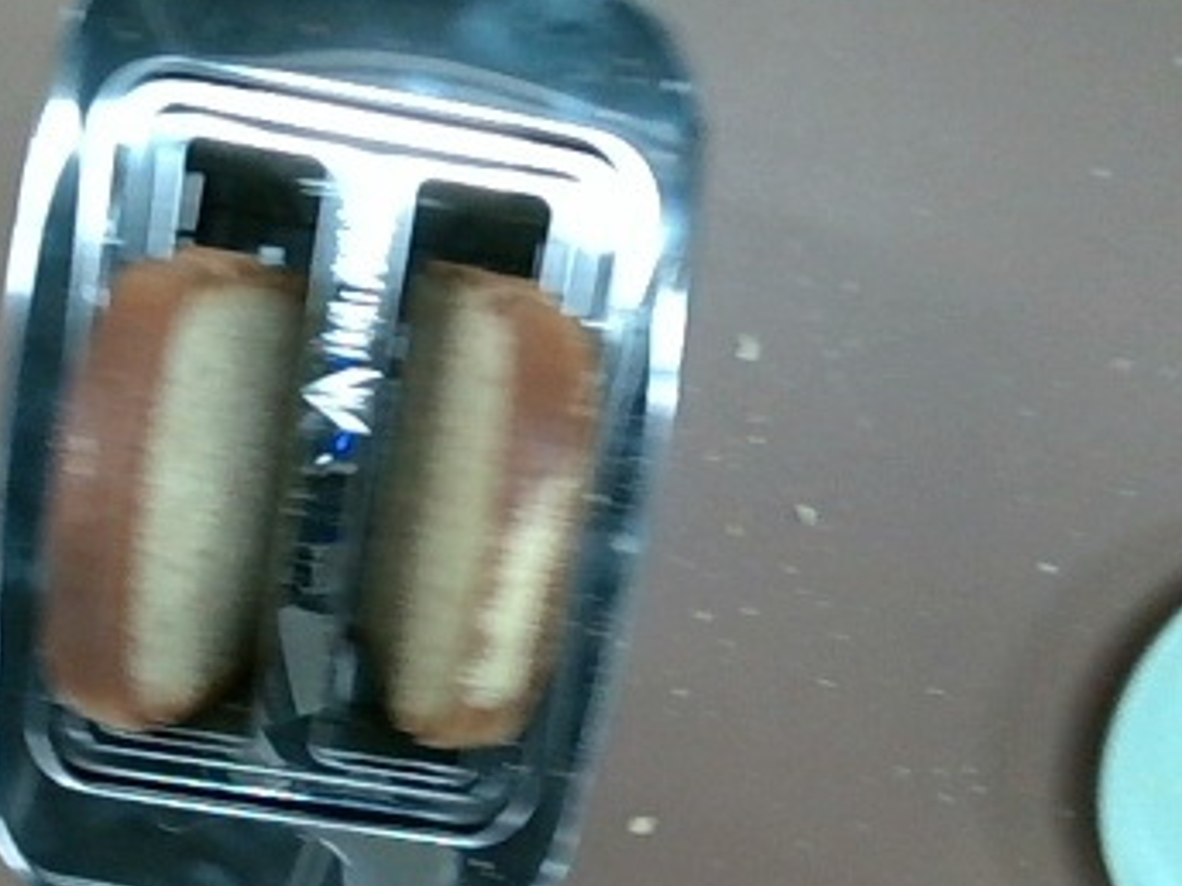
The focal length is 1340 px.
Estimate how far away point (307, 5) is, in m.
0.29
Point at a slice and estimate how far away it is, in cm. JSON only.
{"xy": [176, 403], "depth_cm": 26.7}
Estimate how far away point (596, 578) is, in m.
0.32
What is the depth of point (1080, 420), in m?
0.50
